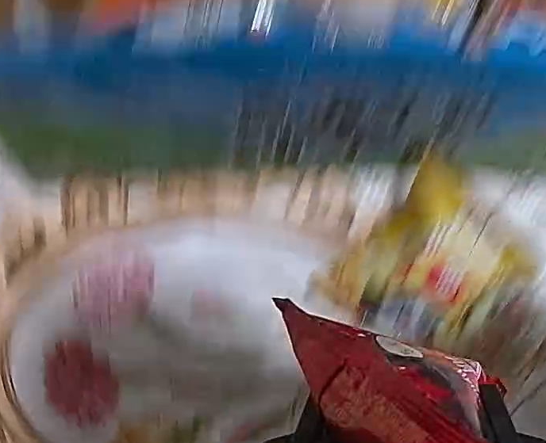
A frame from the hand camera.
Of the spot at (186, 66) and the spot at (516, 195), the one farther from the camera is the spot at (516, 195).
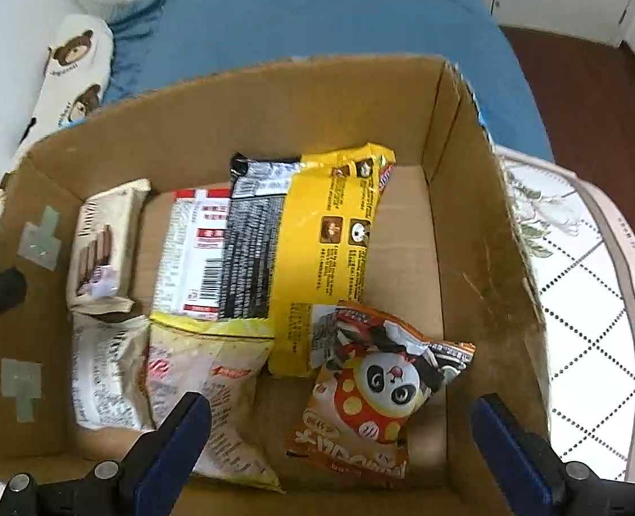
Of the orange panda bag at (380, 391) and the black-and-yellow bag at (309, 233), the one farther from the camera is the black-and-yellow bag.
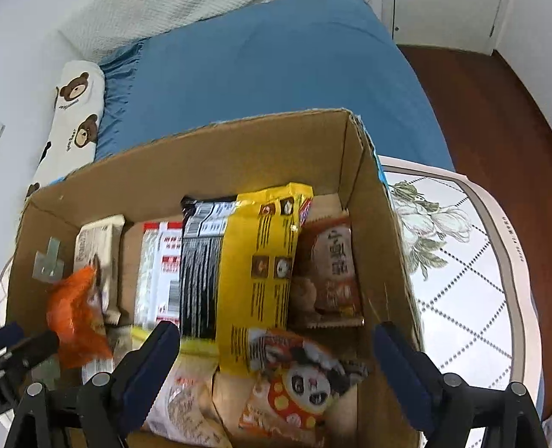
Of the brown printed snack packet at (331, 269) and the spot at (217, 207), the one farther from the camera is the spot at (217, 207).
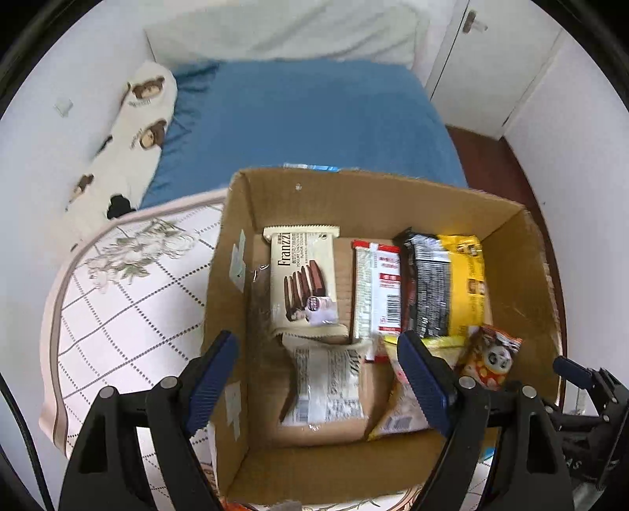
Of the blue sheet at (307, 118) and the red-and-white pack at (379, 291), the one farther from the camera is the blue sheet.
